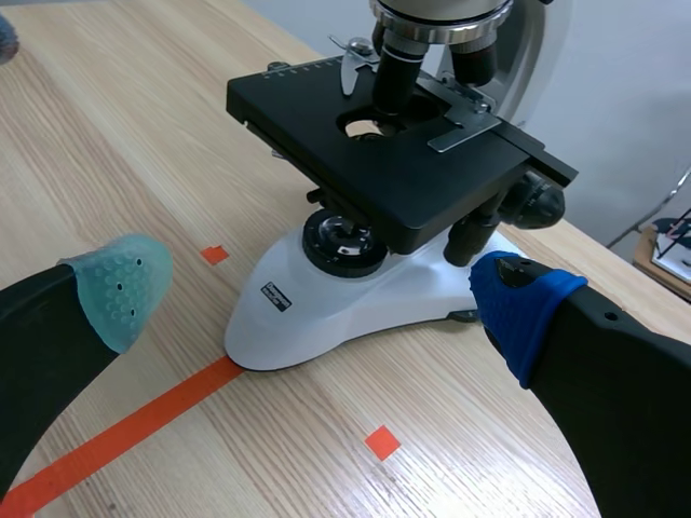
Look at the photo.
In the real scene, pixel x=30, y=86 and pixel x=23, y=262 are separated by 282 mm, point to point.
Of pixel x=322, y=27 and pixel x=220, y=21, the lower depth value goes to pixel x=220, y=21.
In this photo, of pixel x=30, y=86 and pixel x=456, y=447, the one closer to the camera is pixel x=456, y=447.
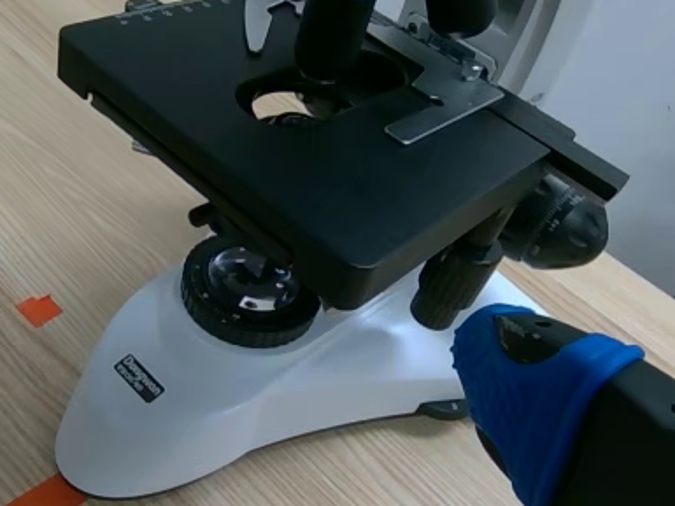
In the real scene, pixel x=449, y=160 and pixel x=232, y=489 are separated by 194 mm, point to point.
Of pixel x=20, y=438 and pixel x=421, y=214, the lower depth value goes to pixel x=421, y=214.
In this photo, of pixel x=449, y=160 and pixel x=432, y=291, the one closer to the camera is pixel x=449, y=160.
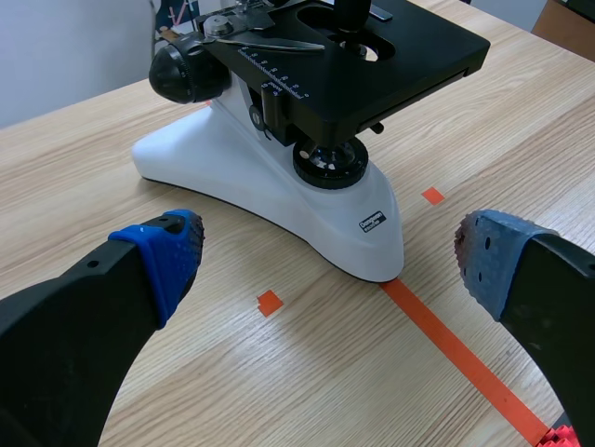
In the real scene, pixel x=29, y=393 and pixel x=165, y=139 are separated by 357 mm, point to point.
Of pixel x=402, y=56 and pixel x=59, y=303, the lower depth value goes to pixel x=59, y=303.
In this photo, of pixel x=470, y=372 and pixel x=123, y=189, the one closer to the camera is pixel x=470, y=372.
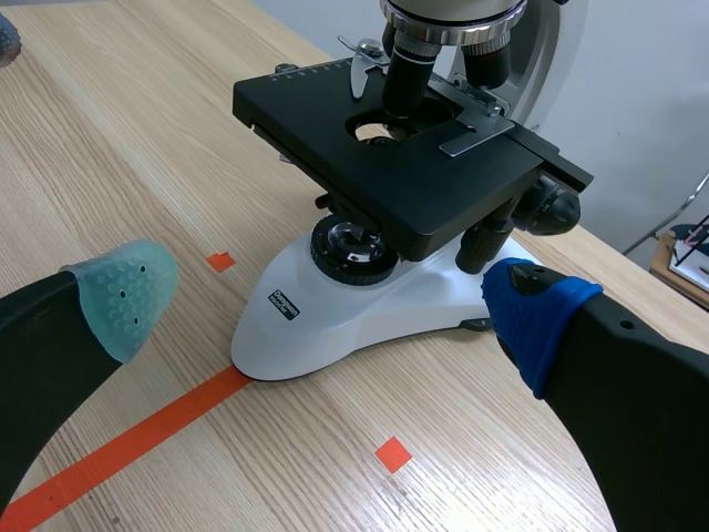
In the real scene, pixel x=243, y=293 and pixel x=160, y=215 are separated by 120 mm, point to point.
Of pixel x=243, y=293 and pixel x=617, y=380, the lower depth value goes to pixel x=617, y=380.
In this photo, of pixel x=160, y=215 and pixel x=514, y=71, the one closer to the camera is pixel x=514, y=71.
